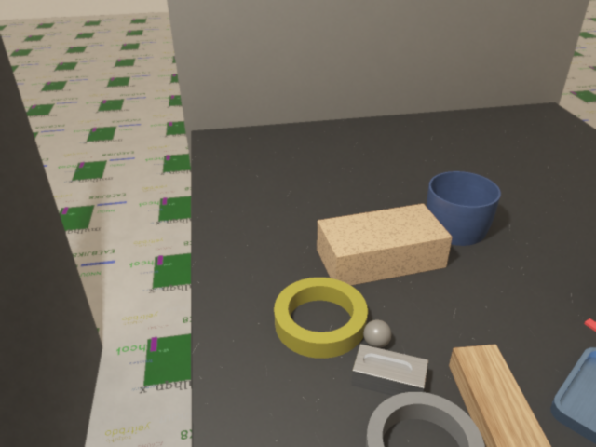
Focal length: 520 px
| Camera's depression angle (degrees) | 35 |
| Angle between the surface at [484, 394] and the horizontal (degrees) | 0 |
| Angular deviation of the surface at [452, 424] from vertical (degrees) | 1 |
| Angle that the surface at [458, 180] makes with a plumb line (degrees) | 1 |
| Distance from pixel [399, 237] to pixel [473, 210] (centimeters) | 11.4 |
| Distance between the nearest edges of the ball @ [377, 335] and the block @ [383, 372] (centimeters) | 1.3 |
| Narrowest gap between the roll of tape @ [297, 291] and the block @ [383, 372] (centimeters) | 1.5 |
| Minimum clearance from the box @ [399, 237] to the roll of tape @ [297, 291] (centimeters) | 1.0 |
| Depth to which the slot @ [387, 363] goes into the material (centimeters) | 0.5 |
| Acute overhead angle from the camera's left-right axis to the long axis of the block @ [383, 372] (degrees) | 18 |
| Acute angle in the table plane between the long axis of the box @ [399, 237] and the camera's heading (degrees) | 75 |
